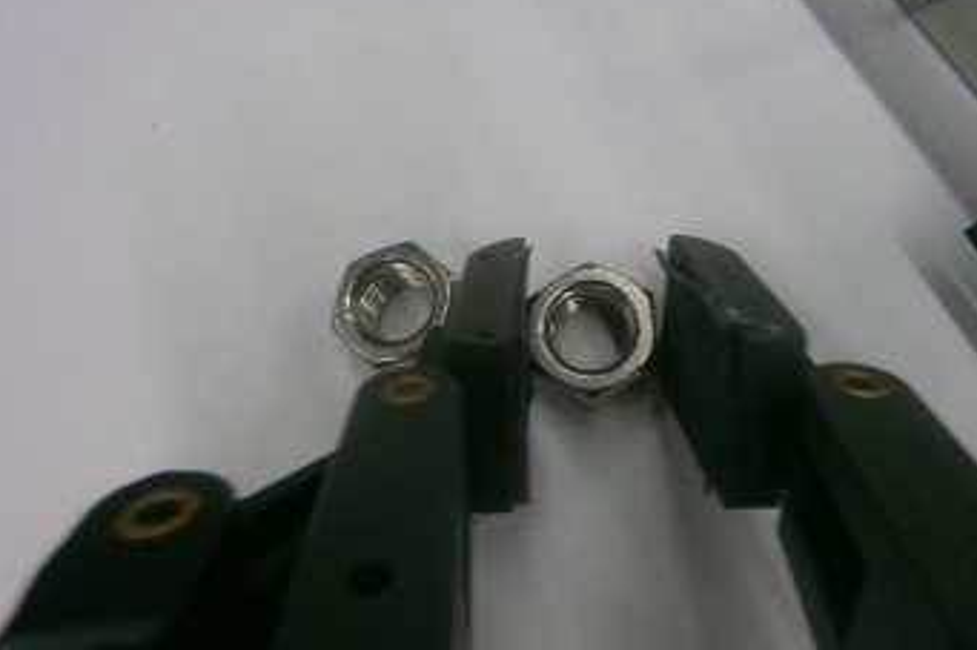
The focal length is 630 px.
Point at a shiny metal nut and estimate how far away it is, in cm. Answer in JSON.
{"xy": [393, 270], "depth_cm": 10.8}
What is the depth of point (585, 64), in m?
0.125
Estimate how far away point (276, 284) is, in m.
0.119
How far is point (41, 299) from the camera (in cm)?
12.5
